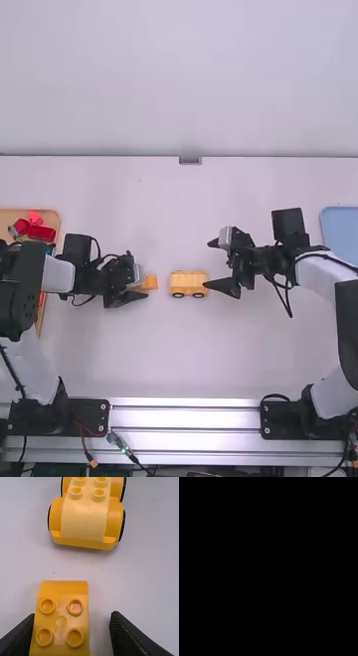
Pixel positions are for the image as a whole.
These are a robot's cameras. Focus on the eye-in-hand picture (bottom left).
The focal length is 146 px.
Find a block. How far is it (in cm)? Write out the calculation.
Position in the image: (61, 626)
Edge pixels: (34, 618), (88, 618)
Size in the image = 88 - 34 = 54 px
Physical size ~ 3.1 cm
Depth = focal length * physical size / size in the image = 146 * 3.1 / 54 = 8.4 cm
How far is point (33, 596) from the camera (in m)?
0.113
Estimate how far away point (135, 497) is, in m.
0.162
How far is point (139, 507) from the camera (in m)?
0.155
